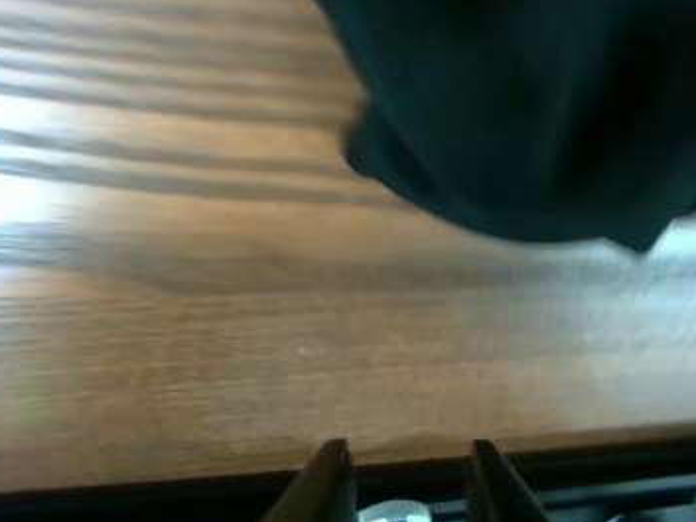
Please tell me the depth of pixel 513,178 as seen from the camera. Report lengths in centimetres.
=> 18.0
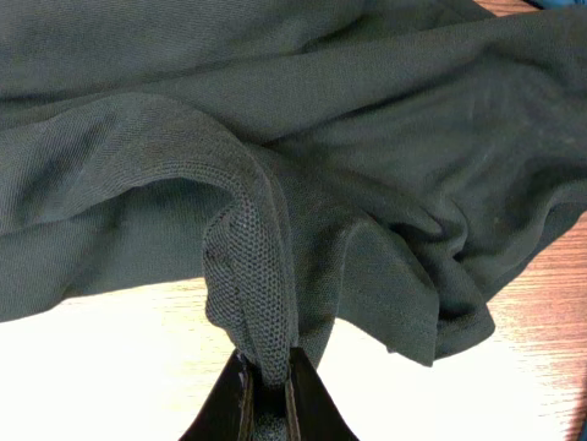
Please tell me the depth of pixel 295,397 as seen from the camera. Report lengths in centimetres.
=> 7.0
